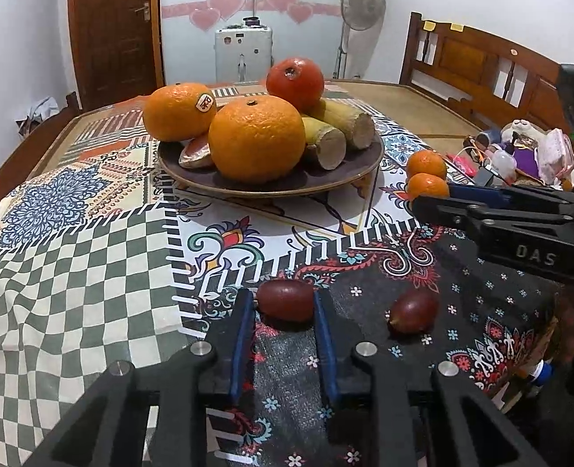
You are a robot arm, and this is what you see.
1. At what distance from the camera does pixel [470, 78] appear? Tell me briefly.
Depth: 98.4 centimeters.
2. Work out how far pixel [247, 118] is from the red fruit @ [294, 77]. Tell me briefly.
Just about 7.5 centimeters.
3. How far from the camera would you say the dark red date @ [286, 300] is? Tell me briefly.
The dark red date @ [286, 300] sits about 11.7 centimeters away.
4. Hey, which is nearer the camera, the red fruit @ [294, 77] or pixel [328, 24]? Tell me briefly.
That's the red fruit @ [294, 77].
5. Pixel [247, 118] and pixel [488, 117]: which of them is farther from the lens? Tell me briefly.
The more distant is pixel [488, 117].
